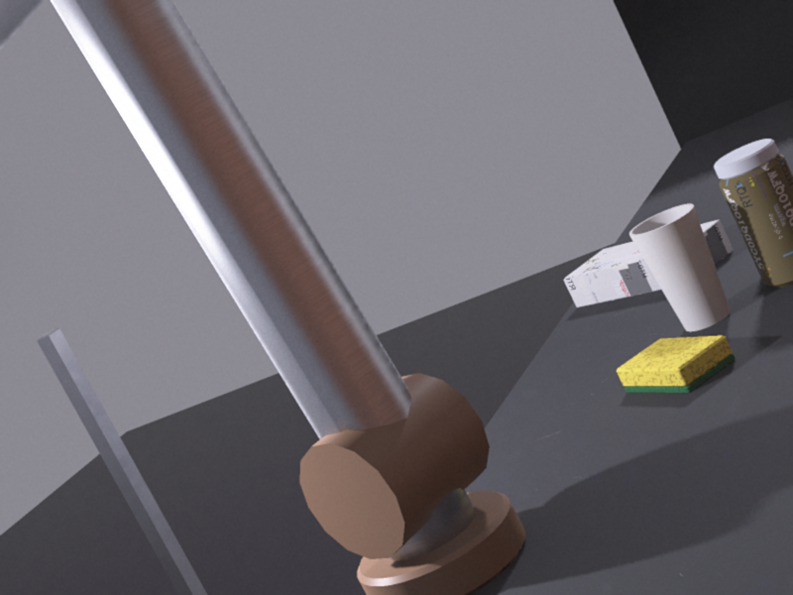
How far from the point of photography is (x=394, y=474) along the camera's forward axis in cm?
100.6

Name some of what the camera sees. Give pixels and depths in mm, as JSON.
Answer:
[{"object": "jar", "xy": [761, 206], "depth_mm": 1336}]

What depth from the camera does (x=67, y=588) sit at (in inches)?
201.78

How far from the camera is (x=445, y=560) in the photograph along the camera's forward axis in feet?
3.35

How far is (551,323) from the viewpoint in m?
5.39

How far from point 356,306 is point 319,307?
0.127 ft

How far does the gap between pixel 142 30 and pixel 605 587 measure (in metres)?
0.51

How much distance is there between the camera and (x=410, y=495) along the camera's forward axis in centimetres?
101.1

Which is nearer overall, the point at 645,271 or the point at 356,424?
the point at 356,424

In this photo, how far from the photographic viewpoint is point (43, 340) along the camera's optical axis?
3.42 m

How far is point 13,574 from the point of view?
573.2cm

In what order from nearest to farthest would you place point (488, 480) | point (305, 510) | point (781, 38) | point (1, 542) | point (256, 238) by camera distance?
1. point (256, 238)
2. point (488, 480)
3. point (781, 38)
4. point (305, 510)
5. point (1, 542)

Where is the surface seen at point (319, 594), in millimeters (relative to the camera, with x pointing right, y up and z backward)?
(-210, -810, -3823)

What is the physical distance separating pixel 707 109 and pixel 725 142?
0.505ft

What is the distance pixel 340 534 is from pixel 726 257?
27.18 inches

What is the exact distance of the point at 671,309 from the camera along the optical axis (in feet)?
4.84

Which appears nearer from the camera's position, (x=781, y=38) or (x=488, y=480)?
(x=488, y=480)

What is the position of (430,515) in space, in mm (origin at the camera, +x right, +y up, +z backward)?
(25, -161, -1040)
